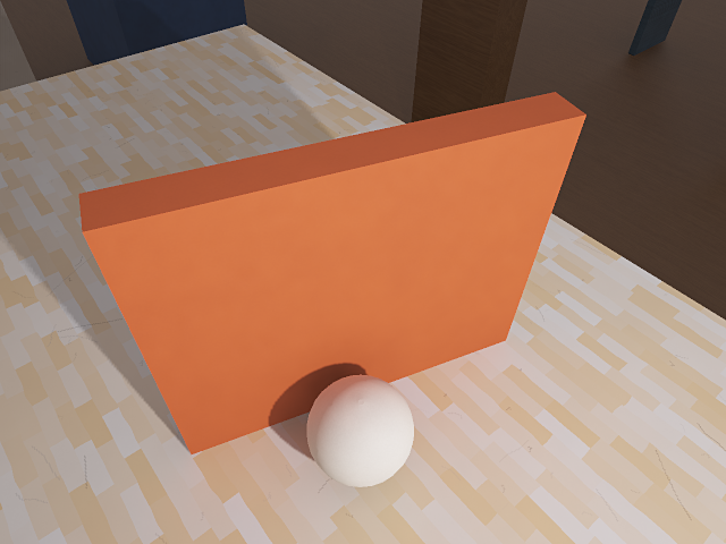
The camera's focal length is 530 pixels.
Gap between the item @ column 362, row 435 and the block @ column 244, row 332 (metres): 0.007
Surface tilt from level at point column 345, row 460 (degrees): 62
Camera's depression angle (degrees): 46
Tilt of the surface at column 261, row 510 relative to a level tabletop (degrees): 0
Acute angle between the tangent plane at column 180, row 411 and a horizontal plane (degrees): 90
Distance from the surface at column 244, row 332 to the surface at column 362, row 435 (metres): 0.075
